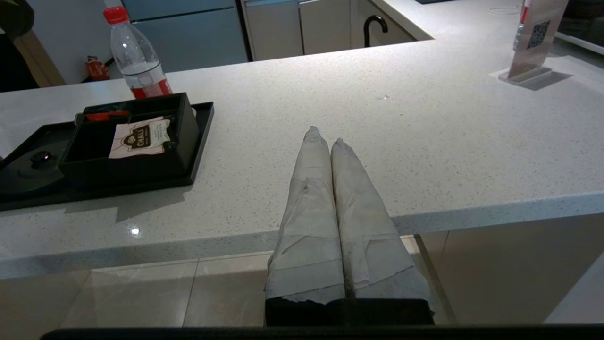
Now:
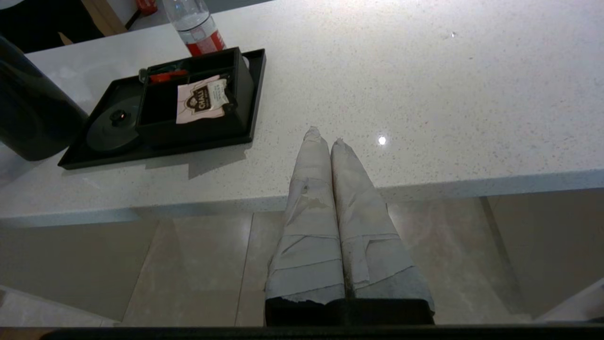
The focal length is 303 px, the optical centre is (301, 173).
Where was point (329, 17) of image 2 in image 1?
[276, 80]
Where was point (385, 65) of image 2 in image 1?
[327, 118]
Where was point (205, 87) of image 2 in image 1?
[146, 126]
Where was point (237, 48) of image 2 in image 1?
[184, 93]
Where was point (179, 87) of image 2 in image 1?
[118, 125]
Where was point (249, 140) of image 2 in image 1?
[189, 183]
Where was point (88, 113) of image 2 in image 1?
[3, 157]
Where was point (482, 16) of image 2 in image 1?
[408, 84]
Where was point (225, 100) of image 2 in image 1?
[167, 138]
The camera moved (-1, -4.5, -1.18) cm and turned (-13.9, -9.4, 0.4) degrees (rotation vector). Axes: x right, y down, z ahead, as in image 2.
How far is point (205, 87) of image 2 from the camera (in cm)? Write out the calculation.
Match in image 1: (146, 126)
Lens distortion: small
Corrected for the turn = (146, 126) rotated by (13.9, 9.4, -0.4) degrees = (196, 53)
Disparity in y = 53 - 87 = -34 px
Pixels from centre = 53 - 173 = -120 px
Depth = (focal length * move down - pixels from centre * move ahead) / disparity = (303 * (-4.5) - (-120) * (-1.18)) / (-34) = (-1363.5 - 141.6) / (-34) = -1505.1 / (-34) = 44.3 cm
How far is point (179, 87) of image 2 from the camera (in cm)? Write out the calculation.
Match in image 1: (118, 125)
Lens distortion: small
Corrected for the turn = (118, 125) rotated by (13.9, 9.4, -0.4) degrees = (170, 54)
Disparity in y = 54 - 87 = -33 px
Pixels from centre = 54 - 173 = -119 px
Depth = (focal length * move down - pixels from centre * move ahead) / disparity = (303 * (-4.5) - (-119) * (-1.18)) / (-33) = (-1363.5 - 140.42) / (-33) = -1503.92 / (-33) = 45.6 cm
